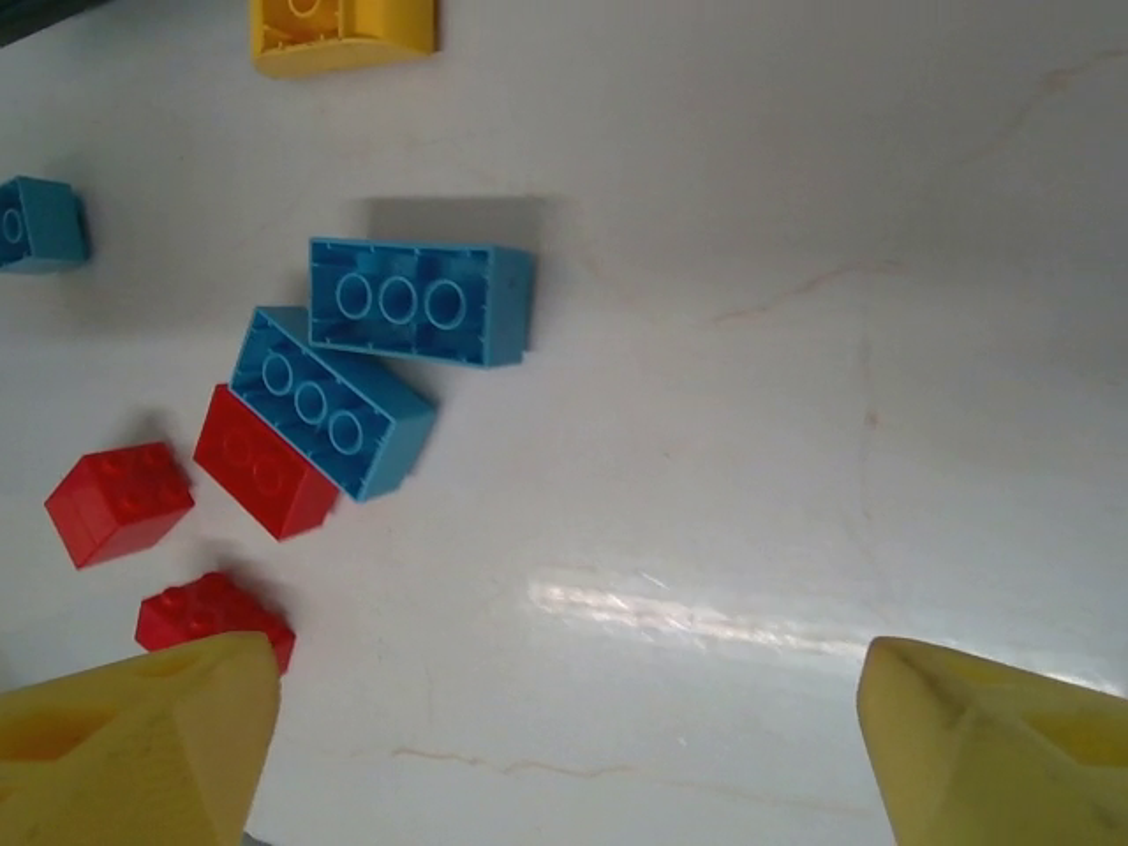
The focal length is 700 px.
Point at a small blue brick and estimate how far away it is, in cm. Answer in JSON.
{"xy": [39, 222], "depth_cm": 27.0}
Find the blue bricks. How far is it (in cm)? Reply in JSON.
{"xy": [425, 300], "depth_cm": 18.6}
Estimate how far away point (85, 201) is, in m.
0.284
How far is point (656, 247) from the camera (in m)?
0.178
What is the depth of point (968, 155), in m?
0.145
